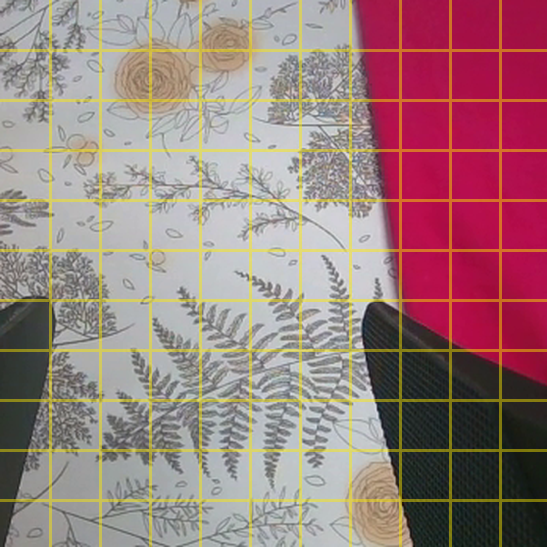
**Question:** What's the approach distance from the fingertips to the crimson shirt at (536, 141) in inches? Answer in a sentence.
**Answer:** The forward distance from the fingertips along the approach axis to the crimson shirt at (536, 141) is 5.9 in.

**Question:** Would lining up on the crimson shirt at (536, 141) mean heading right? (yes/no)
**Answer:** yes

